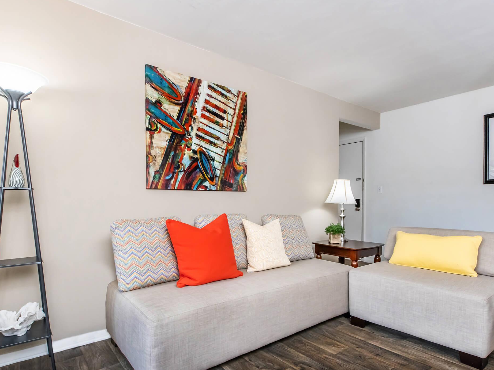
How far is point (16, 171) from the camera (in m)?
1.77
